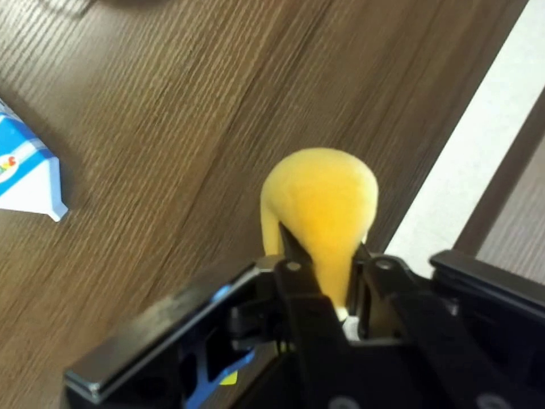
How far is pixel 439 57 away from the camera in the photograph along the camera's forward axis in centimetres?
31.3

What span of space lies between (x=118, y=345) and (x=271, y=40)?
23.9 cm

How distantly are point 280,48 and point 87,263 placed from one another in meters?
0.20

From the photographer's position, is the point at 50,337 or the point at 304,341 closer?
the point at 304,341

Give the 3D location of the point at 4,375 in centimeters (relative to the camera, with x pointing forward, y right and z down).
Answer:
(26.7, -17.9, 11.4)

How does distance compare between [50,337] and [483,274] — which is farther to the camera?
[50,337]

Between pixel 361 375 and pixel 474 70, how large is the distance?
1.006 ft

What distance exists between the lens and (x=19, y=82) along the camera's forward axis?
0.25 meters

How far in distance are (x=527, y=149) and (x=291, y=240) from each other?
10.60 inches

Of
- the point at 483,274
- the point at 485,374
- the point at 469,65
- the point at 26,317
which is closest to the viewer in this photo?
the point at 485,374

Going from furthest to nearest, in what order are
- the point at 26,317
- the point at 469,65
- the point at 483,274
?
the point at 469,65 → the point at 26,317 → the point at 483,274

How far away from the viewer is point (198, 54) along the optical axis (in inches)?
10.72

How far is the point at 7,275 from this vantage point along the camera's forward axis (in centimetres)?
25.9

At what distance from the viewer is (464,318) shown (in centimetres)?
11.9

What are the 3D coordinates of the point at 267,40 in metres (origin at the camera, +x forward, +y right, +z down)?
(0.282, -0.004, -0.111)

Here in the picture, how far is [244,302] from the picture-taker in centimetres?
11.5

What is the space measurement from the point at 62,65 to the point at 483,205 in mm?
319

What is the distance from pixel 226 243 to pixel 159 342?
0.20m

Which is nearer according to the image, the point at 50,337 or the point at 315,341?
the point at 315,341

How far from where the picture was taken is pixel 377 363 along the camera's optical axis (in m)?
0.09

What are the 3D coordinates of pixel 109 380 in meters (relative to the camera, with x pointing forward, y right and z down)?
(0.082, -0.033, 0.035)

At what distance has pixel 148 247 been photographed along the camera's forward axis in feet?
0.92

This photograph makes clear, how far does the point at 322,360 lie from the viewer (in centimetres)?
8.4
